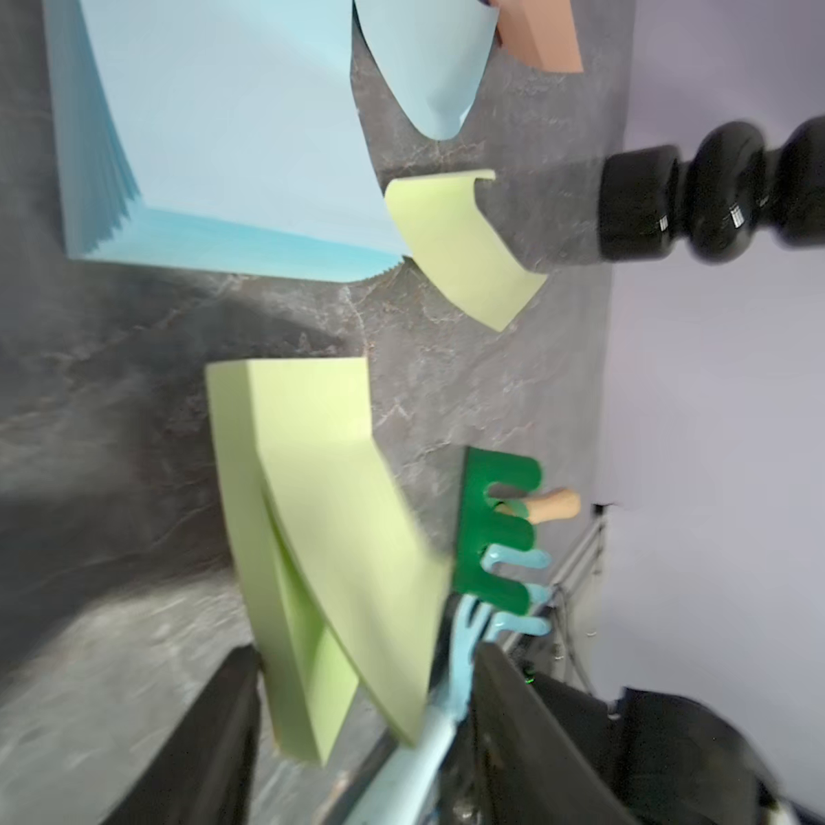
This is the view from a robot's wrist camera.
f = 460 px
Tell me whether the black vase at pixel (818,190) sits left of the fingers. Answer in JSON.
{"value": false}

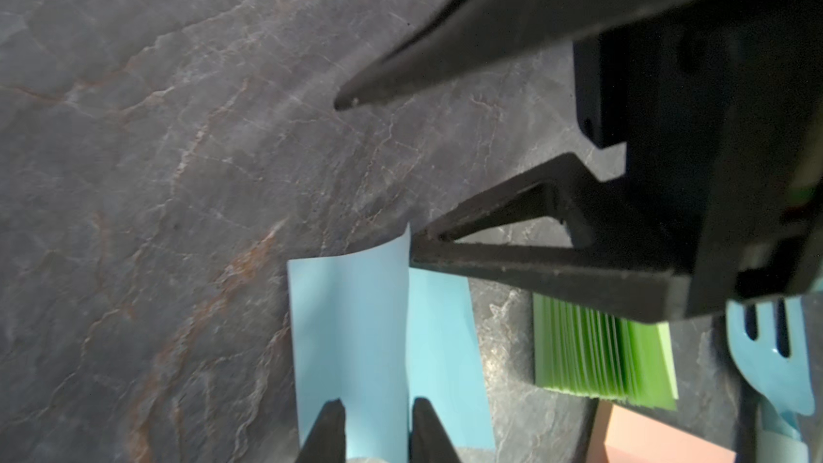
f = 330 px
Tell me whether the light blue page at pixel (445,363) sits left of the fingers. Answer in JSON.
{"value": false}

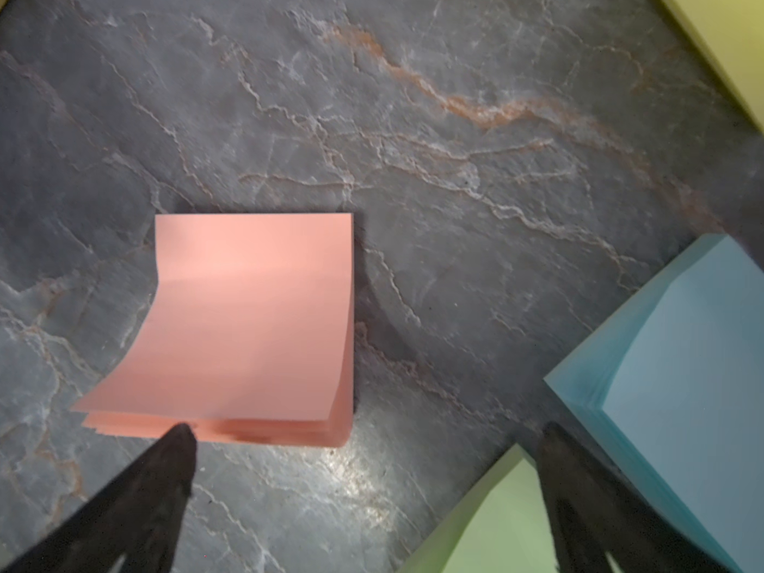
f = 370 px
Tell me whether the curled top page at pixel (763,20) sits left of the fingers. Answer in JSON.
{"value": false}

